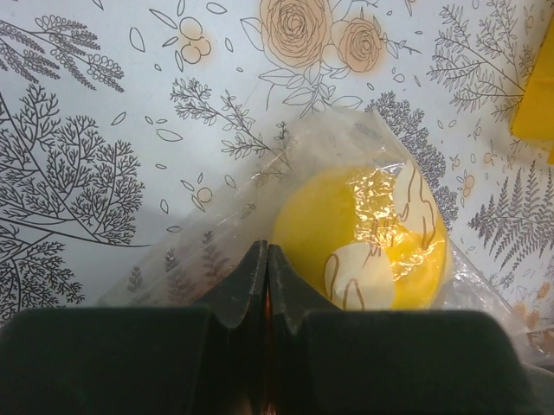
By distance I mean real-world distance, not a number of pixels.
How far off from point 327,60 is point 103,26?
0.10m

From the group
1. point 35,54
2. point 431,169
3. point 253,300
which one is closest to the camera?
point 253,300

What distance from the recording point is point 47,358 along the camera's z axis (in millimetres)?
31

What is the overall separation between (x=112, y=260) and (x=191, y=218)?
4.0cm

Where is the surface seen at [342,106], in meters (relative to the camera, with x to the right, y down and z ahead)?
(0.039, -0.056, 0.184)

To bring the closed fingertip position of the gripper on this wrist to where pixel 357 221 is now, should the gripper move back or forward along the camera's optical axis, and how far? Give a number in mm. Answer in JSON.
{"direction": "back", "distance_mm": 24}

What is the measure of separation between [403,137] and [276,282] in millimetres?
153

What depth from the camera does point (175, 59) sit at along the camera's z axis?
14.1cm

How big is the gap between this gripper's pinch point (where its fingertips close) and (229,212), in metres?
0.03

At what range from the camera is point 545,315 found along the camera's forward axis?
38.1 centimetres

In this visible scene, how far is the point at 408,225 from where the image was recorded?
0.420ft

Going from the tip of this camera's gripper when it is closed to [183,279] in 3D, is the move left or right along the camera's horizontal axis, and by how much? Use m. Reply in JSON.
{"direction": "left", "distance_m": 0.042}

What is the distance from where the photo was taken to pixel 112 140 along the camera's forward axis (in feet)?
0.45

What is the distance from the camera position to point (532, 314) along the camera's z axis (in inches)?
14.36

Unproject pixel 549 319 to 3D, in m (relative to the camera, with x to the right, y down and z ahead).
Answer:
(0.323, 0.126, 0.388)

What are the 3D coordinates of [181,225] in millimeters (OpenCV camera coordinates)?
(-42, 7, 161)

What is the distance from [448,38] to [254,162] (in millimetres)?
147

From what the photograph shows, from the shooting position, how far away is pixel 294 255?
0.451ft

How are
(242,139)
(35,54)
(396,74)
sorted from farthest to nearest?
1. (396,74)
2. (242,139)
3. (35,54)

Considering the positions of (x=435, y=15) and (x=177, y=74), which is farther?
(x=435, y=15)

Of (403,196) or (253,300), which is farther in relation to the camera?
(403,196)

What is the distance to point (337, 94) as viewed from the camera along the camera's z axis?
0.593 ft

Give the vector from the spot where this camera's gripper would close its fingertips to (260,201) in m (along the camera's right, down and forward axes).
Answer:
(-0.004, -0.023, 0.028)

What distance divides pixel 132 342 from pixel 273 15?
0.16 metres

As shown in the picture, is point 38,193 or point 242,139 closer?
point 38,193

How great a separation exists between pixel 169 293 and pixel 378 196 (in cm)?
10.9

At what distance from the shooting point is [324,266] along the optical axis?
0.13 metres
